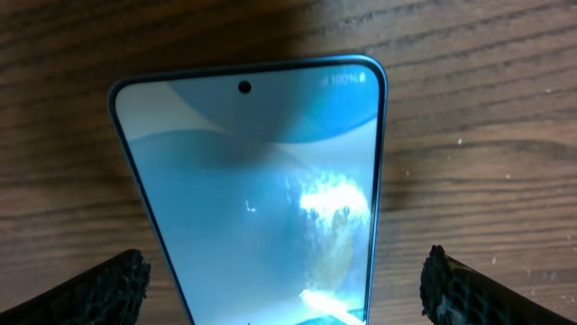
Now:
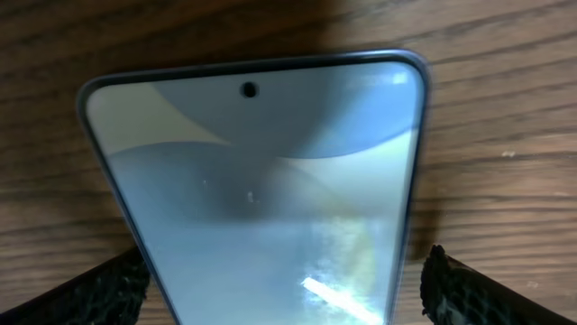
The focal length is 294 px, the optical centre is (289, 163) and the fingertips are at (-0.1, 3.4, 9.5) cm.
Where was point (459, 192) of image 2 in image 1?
[421, 175]
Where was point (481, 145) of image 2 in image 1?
[437, 134]
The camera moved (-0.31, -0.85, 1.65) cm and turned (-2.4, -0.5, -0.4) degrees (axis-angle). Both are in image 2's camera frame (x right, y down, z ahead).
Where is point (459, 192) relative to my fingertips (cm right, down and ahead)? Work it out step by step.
Match in image 1: (421, 175)
Lens distortion: small
Without the rotation = (421, 175) rotated by (2.4, 0.5, 0.4) degrees = (424, 164)
Disparity in x = 424 - 459 = -35 px
Pixels from centre = 424 - 289 = 135 px
Depth = (focal length * move right - pixels from centre * move ahead) / disparity = (294 * (-0.31) - 135 * 1.65) / (-35) = (-91.14 - 222.75) / (-35) = -313.89 / (-35) = 9.0 cm
Right of the camera = (x - centre x) * depth / focal length = (459 - 289) * 9.0 / 294 = 5.2 cm
Down from the camera = (y - centre y) * depth / focal length = (192 - 163) * 9.0 / 294 = 0.9 cm
From the fingertips = (right, down, depth) - fingertips = (5.2, 0.9, 9.0) - (-0.1, 3.4, 9.5) = (5.3, -2.5, -0.5) cm
Between the fingers? no
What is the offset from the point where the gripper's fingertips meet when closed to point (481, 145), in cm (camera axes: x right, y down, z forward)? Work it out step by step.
Match in image 1: (437, 134)
Lens distortion: small
Without the rotation = (437, 134) rotated by (2.4, 0.5, 0.4) degrees = (441, 122)
Disparity in x = 441 - 481 = -40 px
Pixels from centre = 441 - 289 = 152 px
Depth = (focal length * move right - pixels from centre * move ahead) / disparity = (294 * (-0.31) - 152 * 1.65) / (-40) = (-91.14 - 250.8) / (-40) = -341.94 / (-40) = 8.5 cm
Right of the camera = (x - centre x) * depth / focal length = (481 - 289) * 8.5 / 294 = 5.6 cm
Down from the camera = (y - centre y) * depth / focal length = (145 - 163) * 8.5 / 294 = -0.5 cm
From the fingertips = (right, down, depth) - fingertips = (5.6, -0.5, 8.5) - (-0.1, 3.4, 9.5) = (5.7, -3.9, -1.0) cm
Between the fingers? no
